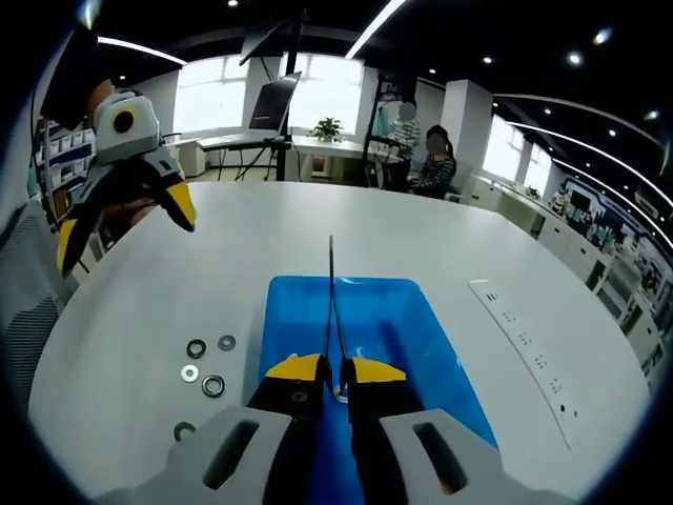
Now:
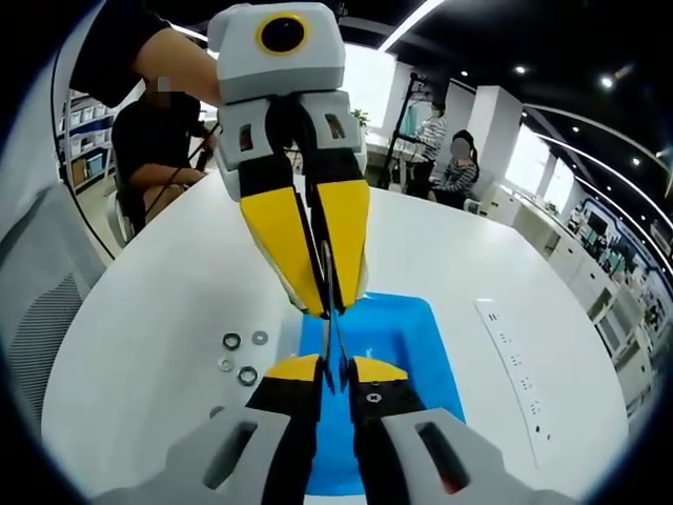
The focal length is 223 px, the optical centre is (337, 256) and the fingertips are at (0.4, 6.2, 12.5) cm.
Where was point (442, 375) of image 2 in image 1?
[445, 360]
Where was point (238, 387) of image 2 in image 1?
[203, 398]
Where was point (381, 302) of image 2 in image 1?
[365, 287]
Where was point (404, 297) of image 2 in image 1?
[389, 279]
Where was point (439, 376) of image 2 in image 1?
[442, 362]
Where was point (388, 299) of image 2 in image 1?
[372, 283]
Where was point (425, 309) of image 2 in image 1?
[414, 290]
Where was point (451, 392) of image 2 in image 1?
[459, 378]
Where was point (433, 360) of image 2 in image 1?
[433, 344]
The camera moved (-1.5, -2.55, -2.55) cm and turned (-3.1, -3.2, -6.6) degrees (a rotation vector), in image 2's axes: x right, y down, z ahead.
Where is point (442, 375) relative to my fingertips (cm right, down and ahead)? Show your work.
In image 1: (445, 360)
Lens distortion: too large to triangulate
Depth ≈ 15.1 cm
Right of the camera ≈ 8.7 cm
Down from the camera ≈ 9.8 cm
From the fingertips = (right, down, depth) − fingertips = (8.7, 9.8, 15.1) − (0.4, 6.2, 12.5) = (8.3, 3.6, 2.6) cm
If I closed now, would that point be between the fingertips? no
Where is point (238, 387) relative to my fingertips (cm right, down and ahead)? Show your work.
In image 1: (203, 398)
Lens distortion: too large to triangulate
Depth ≈ 15.1 cm
Right of the camera ≈ -8.4 cm
Down from the camera ≈ 11.1 cm
From the fingertips = (right, down, depth) − fingertips = (-8.4, 11.1, 15.1) − (0.4, 6.2, 12.5) = (-8.8, 4.9, 2.6) cm
If I closed now, would that point be between the fingertips? no
